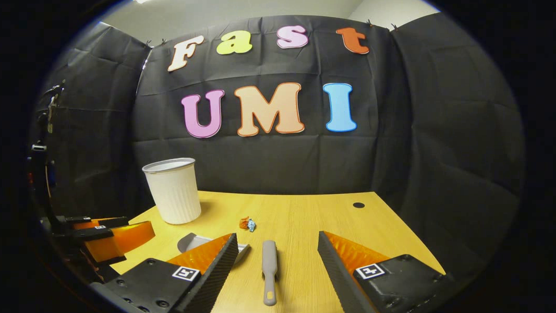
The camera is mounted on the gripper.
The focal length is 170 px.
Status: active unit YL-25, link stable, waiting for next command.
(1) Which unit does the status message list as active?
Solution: Unit YL-25.
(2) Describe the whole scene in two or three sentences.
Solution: A wide-angle view looks over a light wooden table with a white bin, a grey brush and a few small colourful bits on it. Black cloth hangs around the table, with large colourful letters reading "Fast UMI" on the back. Gripper parts with orange fingers reach in from the bottom and left of the view.
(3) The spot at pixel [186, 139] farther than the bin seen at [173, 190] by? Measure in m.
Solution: 0.436 m.
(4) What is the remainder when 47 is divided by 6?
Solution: The remainder is 5, because 6 times 7 is 42.
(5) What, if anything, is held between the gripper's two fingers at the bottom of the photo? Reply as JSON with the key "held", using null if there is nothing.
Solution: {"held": null}
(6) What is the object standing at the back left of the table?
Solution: It is a white bin with ribbed sides.
